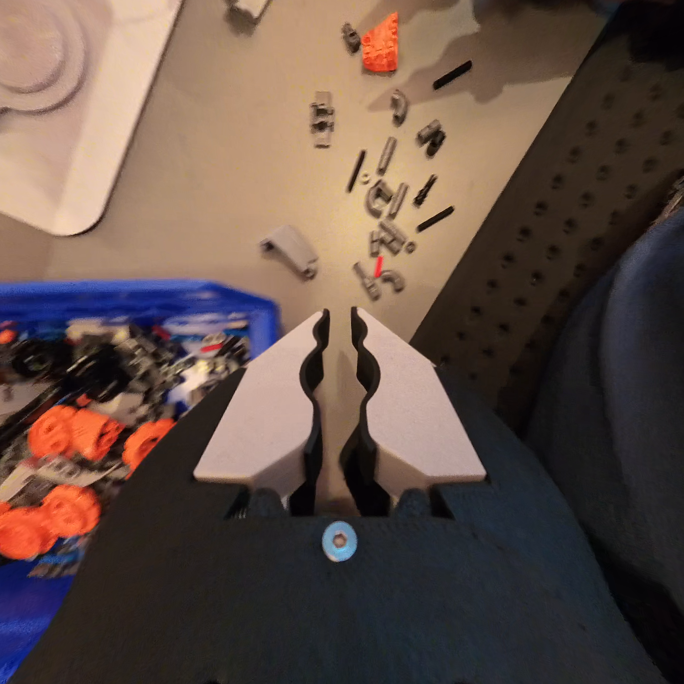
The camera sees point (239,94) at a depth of 21.4 centimetres.
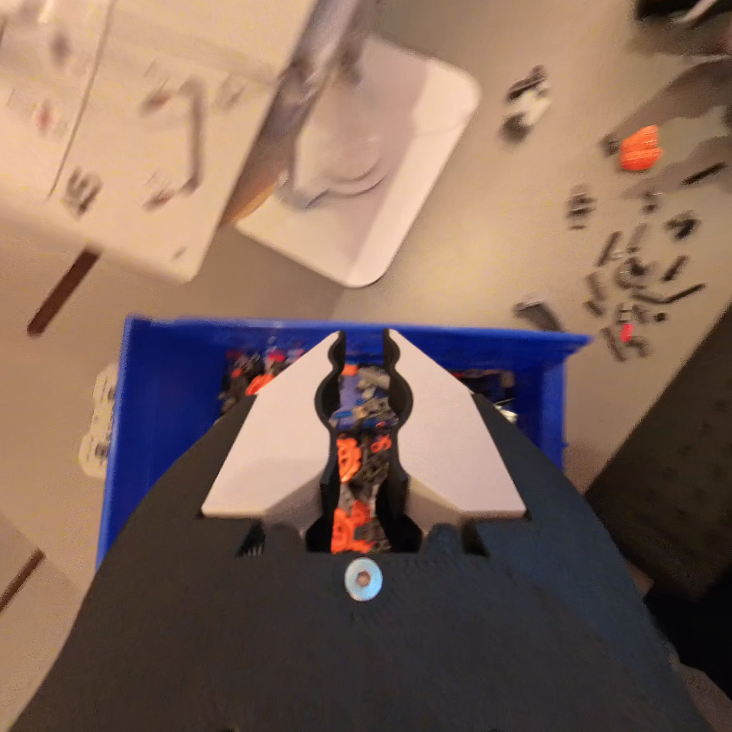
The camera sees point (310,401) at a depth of 9.2 centimetres.
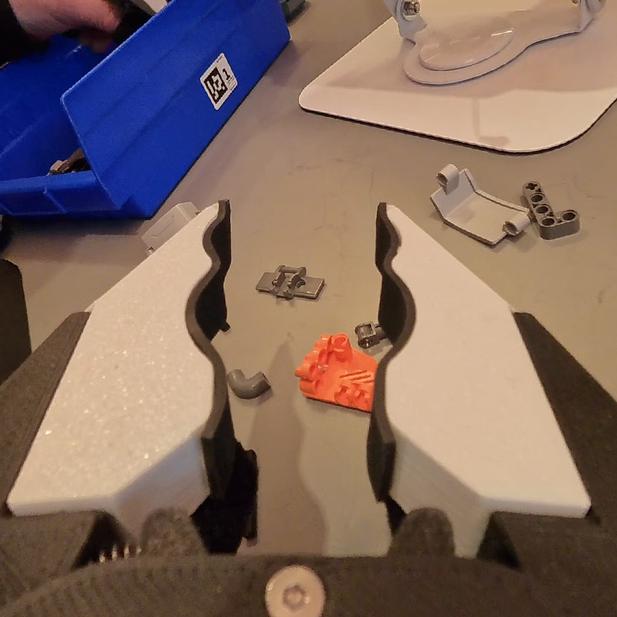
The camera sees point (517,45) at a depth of 29.9 centimetres.
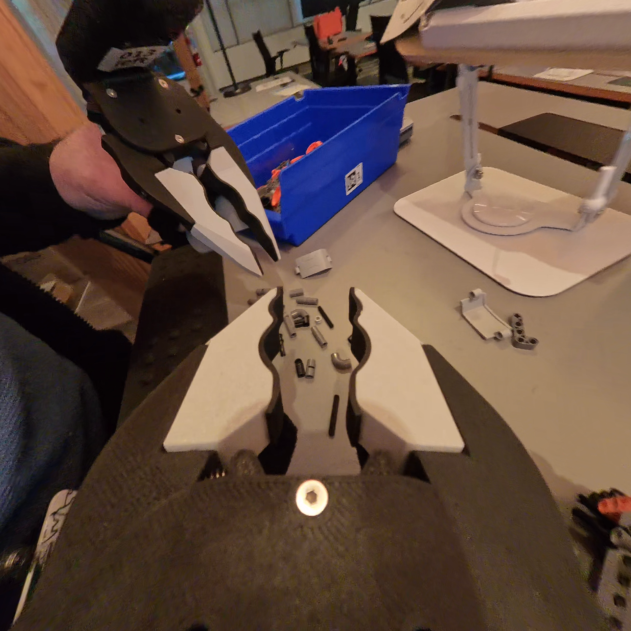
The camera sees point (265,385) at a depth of 7.7 centimetres.
